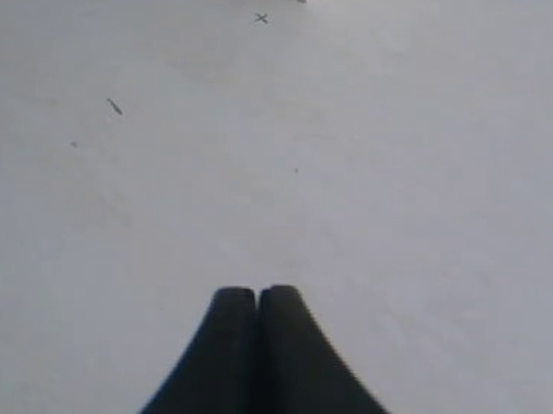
Report the depth value at the spot at [252, 380].
Options: 10 cm | 6 cm
10 cm
What's the depth of the spot at [423, 177] in this frame?
Options: 83 cm | 40 cm
40 cm
How far from the spot at [423, 177] is the spot at [480, 320]?
Options: 8 cm | 4 cm
8 cm
How far is the spot at [71, 145] from me, looking through this camera?
Options: 42 cm | 80 cm
42 cm
How far is the spot at [252, 380] from the spot at [71, 145]?
Options: 66 cm | 35 cm
35 cm
